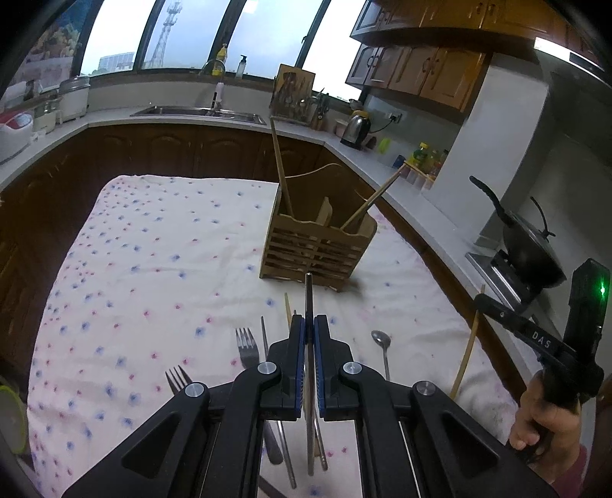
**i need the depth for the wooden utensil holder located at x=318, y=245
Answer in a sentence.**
From the viewpoint of this photo, the wooden utensil holder located at x=318, y=245 is 33.8 cm away.

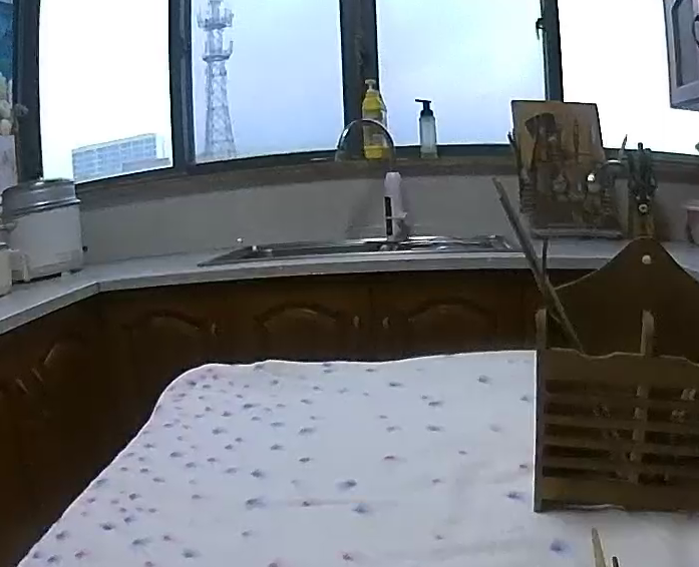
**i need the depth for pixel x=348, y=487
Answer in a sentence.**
From the viewpoint of this photo, pixel x=348, y=487 is 45.8 cm away.

